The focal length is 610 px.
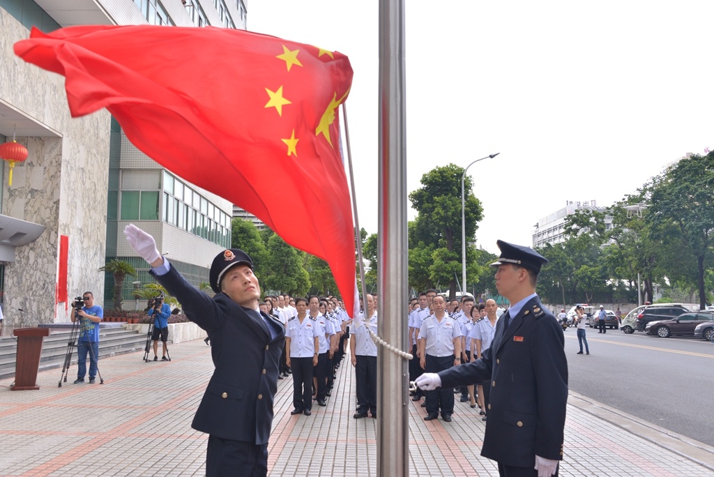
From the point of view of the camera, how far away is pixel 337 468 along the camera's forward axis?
6680mm

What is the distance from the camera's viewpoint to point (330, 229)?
10.9 feet

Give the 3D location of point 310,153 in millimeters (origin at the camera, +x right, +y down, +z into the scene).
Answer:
(-261, -477, 3410)

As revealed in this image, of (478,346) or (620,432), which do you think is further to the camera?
(478,346)

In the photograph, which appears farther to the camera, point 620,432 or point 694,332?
point 694,332

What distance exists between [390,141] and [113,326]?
22.9 metres

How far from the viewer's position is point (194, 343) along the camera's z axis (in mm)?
26188

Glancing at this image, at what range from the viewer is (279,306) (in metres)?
16.1

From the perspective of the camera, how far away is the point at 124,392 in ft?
39.6

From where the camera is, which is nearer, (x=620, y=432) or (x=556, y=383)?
(x=556, y=383)

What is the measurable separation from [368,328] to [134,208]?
2871 centimetres

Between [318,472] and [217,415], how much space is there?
3391 millimetres

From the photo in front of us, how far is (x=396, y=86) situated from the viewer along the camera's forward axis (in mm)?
2816

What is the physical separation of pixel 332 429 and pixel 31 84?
17.0 metres

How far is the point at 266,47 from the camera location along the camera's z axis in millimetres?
3557

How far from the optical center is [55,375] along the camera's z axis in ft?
47.5

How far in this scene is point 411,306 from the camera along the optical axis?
1582 cm

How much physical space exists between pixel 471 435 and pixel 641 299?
6788cm

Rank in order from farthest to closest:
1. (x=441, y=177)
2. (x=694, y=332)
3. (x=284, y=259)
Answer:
1. (x=284, y=259)
2. (x=441, y=177)
3. (x=694, y=332)

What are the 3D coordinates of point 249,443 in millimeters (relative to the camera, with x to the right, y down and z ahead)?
(-621, 1184, 3496)

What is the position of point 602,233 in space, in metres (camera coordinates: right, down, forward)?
(22.86, -0.49, 56.53)

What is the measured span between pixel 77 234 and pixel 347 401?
52.6ft

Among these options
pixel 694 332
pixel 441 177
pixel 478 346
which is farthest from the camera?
pixel 441 177
